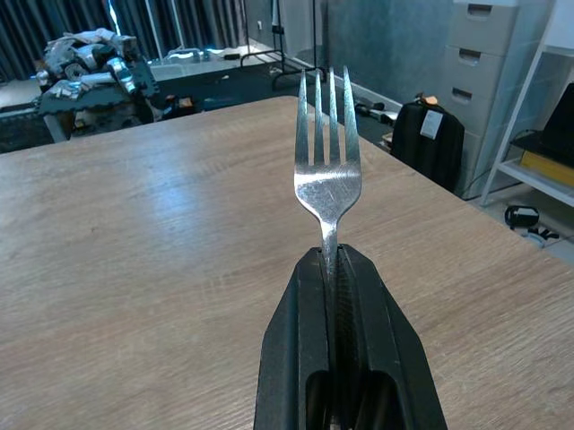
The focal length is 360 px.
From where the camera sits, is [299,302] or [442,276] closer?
[299,302]

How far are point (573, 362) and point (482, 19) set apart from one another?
1.277 m

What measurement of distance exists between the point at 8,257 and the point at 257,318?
0.242 metres

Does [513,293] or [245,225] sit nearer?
[513,293]

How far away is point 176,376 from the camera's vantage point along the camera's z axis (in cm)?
21.0

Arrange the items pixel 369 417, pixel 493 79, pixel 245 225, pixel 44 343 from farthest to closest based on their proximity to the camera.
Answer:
pixel 493 79 → pixel 245 225 → pixel 44 343 → pixel 369 417

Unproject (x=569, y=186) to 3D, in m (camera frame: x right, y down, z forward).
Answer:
(0.902, -0.069, 1.153)

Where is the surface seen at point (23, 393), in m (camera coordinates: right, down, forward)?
(-0.154, 0.108, 0.210)

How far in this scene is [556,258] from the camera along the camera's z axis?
261 millimetres

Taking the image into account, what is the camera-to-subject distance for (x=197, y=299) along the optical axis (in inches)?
10.18

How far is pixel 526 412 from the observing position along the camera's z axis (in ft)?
0.586

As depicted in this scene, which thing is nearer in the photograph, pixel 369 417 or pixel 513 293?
pixel 369 417

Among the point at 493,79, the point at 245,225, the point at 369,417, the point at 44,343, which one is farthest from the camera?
the point at 493,79

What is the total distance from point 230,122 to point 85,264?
317 mm

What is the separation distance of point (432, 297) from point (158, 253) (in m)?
0.218

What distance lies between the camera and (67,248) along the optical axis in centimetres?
32.1

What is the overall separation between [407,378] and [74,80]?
1.896 metres

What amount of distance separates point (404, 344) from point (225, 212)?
0.291 metres

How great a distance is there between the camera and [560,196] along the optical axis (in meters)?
1.161

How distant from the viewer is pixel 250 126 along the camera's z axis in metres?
0.530

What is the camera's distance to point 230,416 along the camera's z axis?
188 millimetres

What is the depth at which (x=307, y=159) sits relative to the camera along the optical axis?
0.135 m

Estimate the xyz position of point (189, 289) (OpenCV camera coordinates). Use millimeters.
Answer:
(-73, 60, 268)
